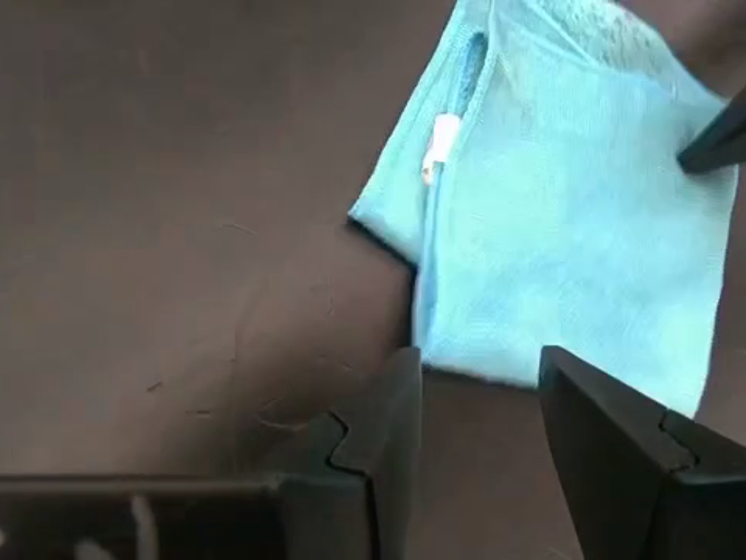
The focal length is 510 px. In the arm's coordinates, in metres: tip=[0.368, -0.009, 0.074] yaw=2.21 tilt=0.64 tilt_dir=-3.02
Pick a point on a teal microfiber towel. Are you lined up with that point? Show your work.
Teal microfiber towel: at (543, 209)
Where the gripper would land if it went straight down: (389, 378)
Offset right in the picture ≈ 0.061 m
Offset up in the picture ≈ 0.069 m
Picture right, in the arm's axes = (cos(yaw), sin(yaw)) = (cos(2.21), sin(2.21)) = (-0.597, 0.803)
Picture up, in the arm's axes = (-sin(yaw), cos(yaw)) = (-0.803, -0.597)
Move = offset right × picture right + offset up × picture up = 0.061 × (-0.597, 0.803) + 0.069 × (-0.803, -0.597) = (-0.092, 0.008) m
Goal = tip + move = (0.368, -0.009) + (-0.092, 0.008) = (0.276, -0.001) m
Distance to move = √((-0.092)² + 0.008²) = 0.092 m
Lined up (within 0.02 m)? 0.092 ≥ 0.02, so no
